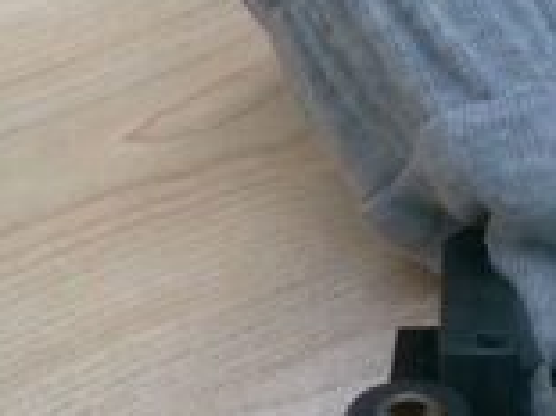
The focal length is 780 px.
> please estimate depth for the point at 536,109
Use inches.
3.3 in
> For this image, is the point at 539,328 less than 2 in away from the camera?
Nope
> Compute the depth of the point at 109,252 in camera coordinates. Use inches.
4.9 in
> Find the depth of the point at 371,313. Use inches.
4.5 in
